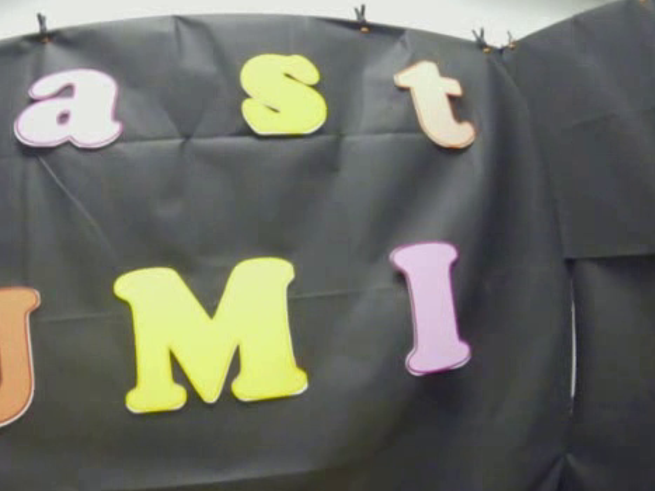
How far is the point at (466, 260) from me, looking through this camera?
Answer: 40.6 inches
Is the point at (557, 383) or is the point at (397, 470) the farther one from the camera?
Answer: The point at (557, 383)
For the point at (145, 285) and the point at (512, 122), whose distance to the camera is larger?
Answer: The point at (512, 122)
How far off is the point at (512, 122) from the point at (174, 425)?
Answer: 49.9 inches
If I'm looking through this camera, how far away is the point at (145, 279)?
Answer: 31.1 inches
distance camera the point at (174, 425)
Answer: 28.4 inches
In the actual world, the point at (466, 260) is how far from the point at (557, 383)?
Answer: 18.5 inches
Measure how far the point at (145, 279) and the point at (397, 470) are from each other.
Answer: 27.5 inches
